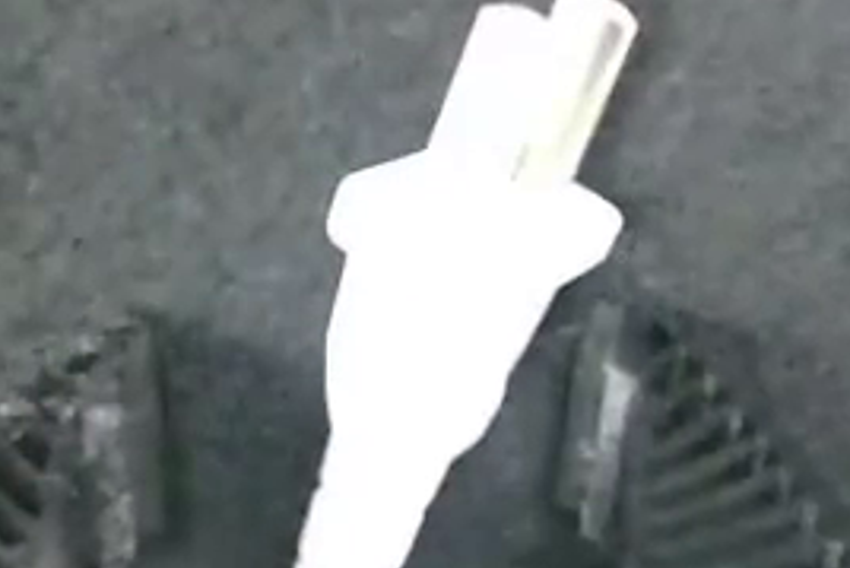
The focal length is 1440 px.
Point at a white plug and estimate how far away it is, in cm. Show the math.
Location: (464, 233)
Opposite edges: (328, 222), (525, 348)
Size in pixels = √((525 - 328)² + (348 - 222)²) = 234 px
Actual size ≈ 1.8 cm
Depth = focal length · actual size / size in pixels = 1440 · 1.8 / 234 = 11.1 cm
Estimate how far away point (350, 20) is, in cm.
11.3
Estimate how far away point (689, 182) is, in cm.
11.7
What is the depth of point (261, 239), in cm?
11.8
